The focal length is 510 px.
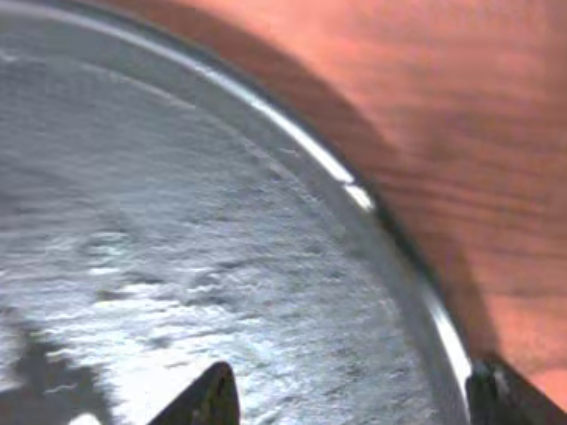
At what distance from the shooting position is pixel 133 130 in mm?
178

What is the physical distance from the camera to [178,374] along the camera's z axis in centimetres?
17.8

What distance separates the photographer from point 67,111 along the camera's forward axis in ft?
0.59

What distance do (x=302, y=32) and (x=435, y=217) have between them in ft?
0.27

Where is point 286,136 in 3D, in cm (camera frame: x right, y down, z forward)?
(0.2, -2.5, 17.2)

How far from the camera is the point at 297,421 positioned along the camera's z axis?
0.572 feet

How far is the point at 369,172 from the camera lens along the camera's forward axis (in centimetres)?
18.0

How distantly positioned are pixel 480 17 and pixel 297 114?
77mm

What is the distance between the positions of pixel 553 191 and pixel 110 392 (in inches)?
6.76

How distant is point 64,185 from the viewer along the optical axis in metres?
0.18

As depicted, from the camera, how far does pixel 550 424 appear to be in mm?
63

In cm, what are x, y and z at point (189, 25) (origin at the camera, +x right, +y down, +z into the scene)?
(-3.3, -6.7, 18.6)

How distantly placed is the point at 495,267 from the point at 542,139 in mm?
50

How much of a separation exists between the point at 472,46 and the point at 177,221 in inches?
4.81

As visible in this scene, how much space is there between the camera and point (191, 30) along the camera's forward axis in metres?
0.19

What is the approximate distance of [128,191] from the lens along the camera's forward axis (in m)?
0.18

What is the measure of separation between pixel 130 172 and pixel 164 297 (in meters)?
0.04

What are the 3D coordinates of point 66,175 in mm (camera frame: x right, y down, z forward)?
(-73, -12, 181)
